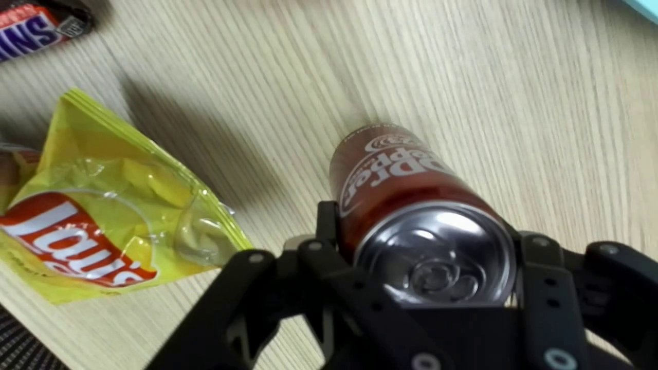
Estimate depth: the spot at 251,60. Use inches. 8.0 inches.
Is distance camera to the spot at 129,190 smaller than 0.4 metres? Yes.
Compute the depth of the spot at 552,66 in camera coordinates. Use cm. 21.6 centimetres.
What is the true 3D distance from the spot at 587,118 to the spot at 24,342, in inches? 25.4 inches.
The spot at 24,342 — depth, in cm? 47.6 centimetres.
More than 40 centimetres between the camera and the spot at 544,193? No.
